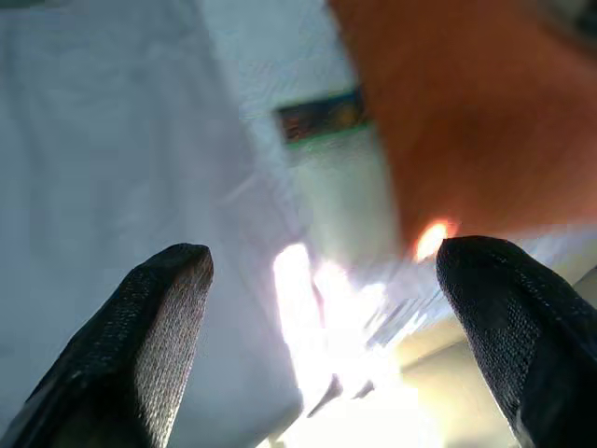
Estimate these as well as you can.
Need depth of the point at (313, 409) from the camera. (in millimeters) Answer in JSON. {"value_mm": 320}
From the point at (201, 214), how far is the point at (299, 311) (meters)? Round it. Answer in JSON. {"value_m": 0.14}
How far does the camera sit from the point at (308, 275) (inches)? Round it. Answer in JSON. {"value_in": 15}
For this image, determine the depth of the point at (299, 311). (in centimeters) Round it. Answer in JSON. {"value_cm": 35}
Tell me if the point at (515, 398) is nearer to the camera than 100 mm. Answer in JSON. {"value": true}
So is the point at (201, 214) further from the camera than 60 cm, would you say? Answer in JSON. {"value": false}
